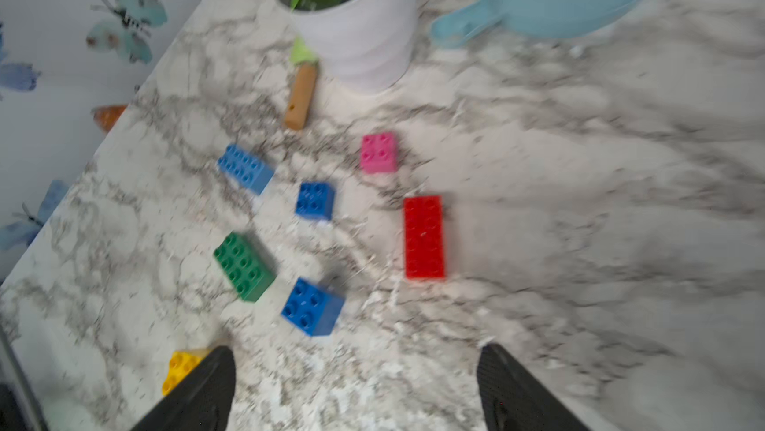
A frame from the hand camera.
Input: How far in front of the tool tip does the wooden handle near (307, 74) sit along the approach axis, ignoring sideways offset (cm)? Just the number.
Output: 31
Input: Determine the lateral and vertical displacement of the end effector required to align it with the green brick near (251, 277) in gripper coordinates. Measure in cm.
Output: left: 9, then down: 10
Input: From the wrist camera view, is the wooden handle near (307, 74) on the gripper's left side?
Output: Yes
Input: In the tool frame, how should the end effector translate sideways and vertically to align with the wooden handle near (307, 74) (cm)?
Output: left: 5, then up: 5
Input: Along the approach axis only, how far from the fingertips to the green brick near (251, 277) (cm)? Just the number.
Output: 15
